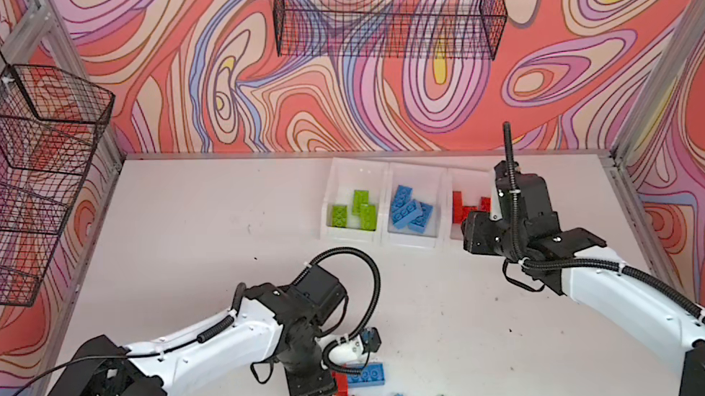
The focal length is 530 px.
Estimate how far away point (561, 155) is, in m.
1.286
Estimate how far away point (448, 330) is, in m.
0.957
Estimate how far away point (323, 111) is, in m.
1.200
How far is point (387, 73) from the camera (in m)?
1.128
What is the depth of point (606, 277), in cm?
58.1
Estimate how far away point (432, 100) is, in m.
1.185
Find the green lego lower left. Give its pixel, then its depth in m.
(367, 214), 1.112 m
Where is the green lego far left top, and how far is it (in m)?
(363, 208), 1.118 m
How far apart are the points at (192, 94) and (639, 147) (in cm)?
103.2
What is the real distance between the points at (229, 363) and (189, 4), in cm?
73.0
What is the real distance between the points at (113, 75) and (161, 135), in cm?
17.3
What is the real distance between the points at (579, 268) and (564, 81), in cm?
67.6
